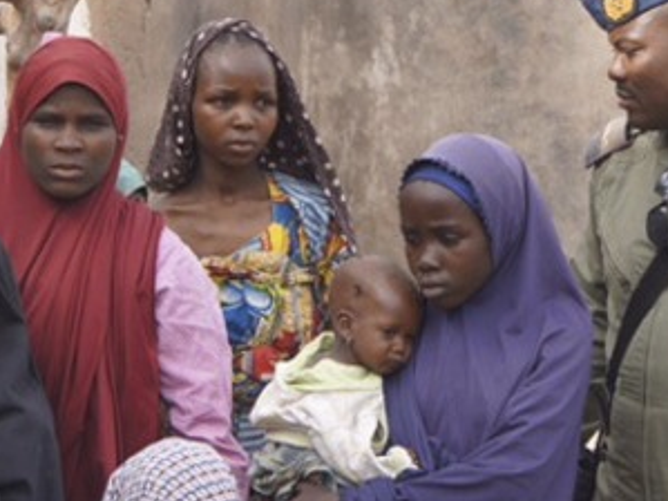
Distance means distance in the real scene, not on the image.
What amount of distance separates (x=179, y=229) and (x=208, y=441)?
25.7 inches

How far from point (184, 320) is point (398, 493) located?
1.63 feet

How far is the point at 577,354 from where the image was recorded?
3336 millimetres

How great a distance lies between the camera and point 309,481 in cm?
332

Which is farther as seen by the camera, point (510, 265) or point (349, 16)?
point (349, 16)

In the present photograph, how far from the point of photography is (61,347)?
130 inches

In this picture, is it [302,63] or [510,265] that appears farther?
[302,63]

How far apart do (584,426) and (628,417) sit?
234 mm

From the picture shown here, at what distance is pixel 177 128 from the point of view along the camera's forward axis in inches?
153

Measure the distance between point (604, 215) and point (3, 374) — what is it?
1.16 metres

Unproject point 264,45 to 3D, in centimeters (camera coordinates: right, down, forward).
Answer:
(-14, -42, 385)

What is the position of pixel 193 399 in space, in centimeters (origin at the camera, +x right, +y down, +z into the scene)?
(-25, 27, 338)

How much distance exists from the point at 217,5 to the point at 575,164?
2.37m

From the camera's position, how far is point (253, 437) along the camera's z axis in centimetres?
376

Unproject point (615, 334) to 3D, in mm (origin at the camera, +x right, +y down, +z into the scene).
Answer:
(510, 152, 3447)

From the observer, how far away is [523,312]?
337 cm

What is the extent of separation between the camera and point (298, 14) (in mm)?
12278

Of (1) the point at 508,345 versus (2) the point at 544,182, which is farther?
(2) the point at 544,182

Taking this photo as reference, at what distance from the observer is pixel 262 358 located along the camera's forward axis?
3.79 m

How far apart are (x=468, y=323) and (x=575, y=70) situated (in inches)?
325

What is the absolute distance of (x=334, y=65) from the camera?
12134mm
